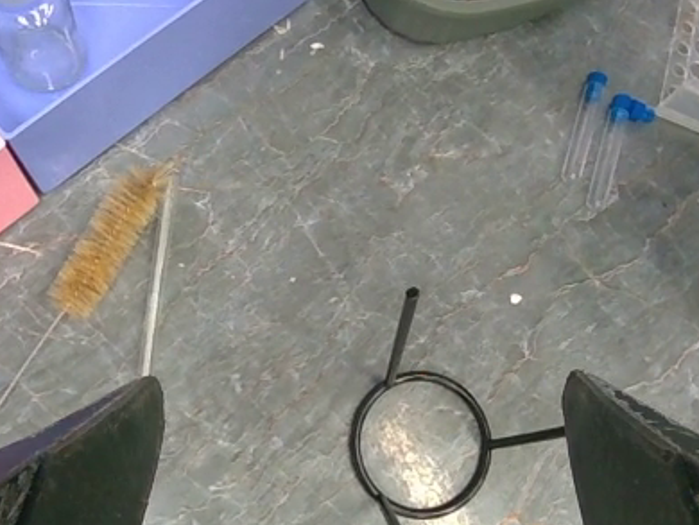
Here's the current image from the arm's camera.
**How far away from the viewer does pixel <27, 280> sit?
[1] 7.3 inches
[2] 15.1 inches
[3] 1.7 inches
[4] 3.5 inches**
[2]

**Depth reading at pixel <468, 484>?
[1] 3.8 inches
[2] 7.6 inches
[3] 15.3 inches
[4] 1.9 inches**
[3]

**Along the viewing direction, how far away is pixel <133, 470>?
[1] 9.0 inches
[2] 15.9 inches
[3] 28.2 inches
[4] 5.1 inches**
[4]

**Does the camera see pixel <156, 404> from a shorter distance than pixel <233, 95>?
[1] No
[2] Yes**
[2]

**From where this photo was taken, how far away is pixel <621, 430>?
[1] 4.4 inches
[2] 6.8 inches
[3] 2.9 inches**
[1]

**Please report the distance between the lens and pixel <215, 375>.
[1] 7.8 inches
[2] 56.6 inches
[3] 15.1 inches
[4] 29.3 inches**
[3]

